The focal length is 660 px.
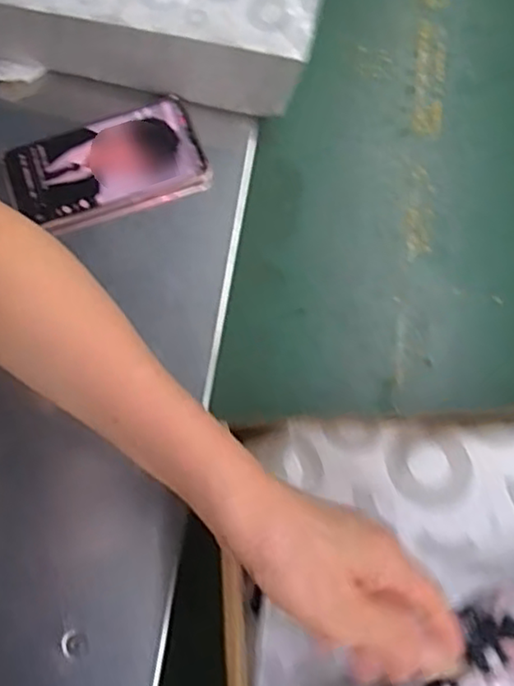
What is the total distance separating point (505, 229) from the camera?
60.3cm

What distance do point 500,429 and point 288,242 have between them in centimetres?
20.9

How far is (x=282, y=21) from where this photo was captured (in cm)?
47.8

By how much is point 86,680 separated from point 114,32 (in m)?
0.457

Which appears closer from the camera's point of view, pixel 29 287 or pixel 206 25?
pixel 29 287

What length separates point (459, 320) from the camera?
0.578 m

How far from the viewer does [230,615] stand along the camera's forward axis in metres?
0.412

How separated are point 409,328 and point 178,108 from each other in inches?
10.31

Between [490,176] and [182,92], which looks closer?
[182,92]

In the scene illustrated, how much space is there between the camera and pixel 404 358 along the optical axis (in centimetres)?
56.6

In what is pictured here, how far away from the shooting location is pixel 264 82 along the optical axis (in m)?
0.504

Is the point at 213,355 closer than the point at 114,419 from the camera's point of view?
No

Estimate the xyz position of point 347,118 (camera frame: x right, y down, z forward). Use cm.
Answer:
(8.3, -20.9, 59.3)

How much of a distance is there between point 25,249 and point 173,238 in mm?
230

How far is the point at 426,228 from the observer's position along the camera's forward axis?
23.19 inches

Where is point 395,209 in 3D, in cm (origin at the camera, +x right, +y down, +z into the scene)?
(11.9, -12.2, 58.8)

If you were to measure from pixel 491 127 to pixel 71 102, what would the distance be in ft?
1.275

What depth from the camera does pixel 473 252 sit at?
592 millimetres

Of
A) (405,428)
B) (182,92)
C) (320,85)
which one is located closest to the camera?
(405,428)

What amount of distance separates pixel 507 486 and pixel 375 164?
28.4 cm

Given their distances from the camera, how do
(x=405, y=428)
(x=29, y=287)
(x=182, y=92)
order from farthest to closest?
1. (x=182, y=92)
2. (x=405, y=428)
3. (x=29, y=287)

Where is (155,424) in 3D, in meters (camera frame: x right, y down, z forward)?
(-0.049, 0.034, 0.322)

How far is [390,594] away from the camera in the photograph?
351 mm
